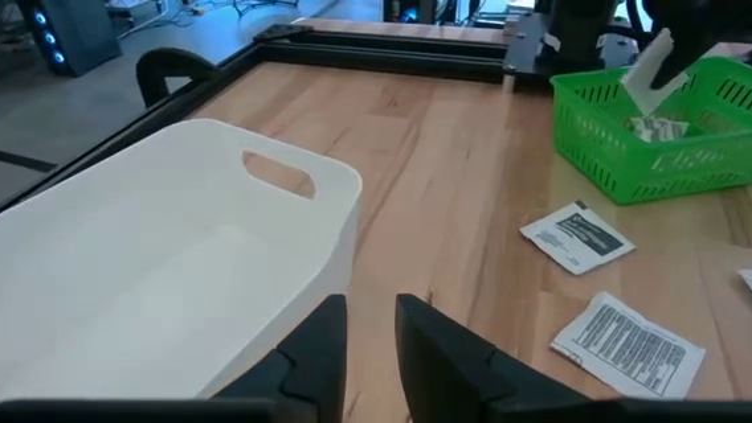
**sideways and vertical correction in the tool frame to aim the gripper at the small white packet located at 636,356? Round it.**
Move the gripper 15 cm to the right and 8 cm down.

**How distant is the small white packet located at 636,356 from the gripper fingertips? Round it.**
19 cm away.

